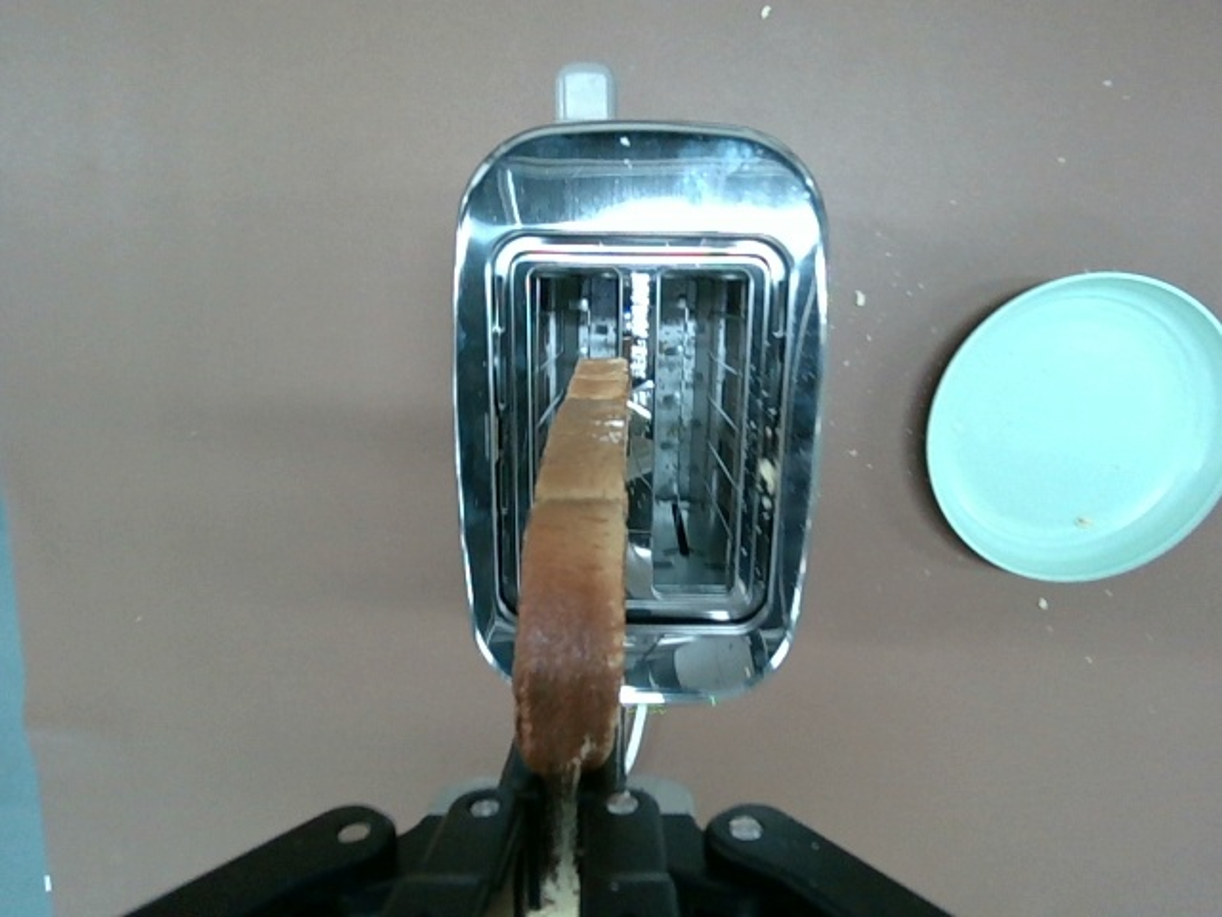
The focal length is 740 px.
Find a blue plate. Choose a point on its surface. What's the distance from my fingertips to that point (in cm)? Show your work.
Where the fingertips would meet: pixel (570, 746), depth ≈ 16.4 cm
Blue plate: pixel (1075, 444), depth ≈ 48.1 cm
Forward = object depth - fingertip depth = 48.1 - 16.4 = 31.7 cm
Right of the fingertips ≈ 31.1 cm
Down from the fingertips ≈ -7.7 cm
Total distance = sqrt(forward^2 + right^2 + down^2) = sqrt(31.7^2 + 31.1^2 + (-7.7)^2) = 45.1 cm
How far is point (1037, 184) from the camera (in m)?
0.451
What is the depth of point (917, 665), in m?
0.527
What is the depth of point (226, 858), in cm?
57.0
